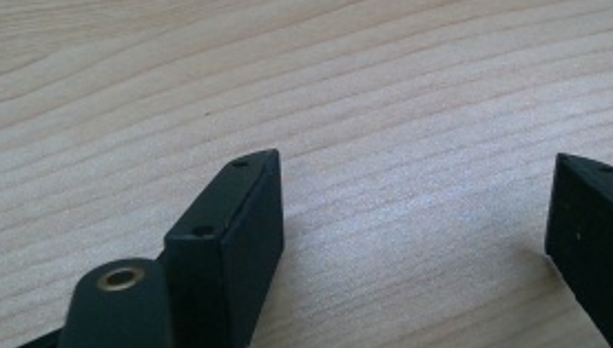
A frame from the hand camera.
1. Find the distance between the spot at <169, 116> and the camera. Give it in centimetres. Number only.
13.2
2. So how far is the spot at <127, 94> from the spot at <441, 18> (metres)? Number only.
0.093
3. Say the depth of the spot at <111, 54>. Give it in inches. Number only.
5.7
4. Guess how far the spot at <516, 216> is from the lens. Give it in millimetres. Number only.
110
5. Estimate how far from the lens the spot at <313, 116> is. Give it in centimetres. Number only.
12.8
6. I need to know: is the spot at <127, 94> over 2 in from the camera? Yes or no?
Yes.
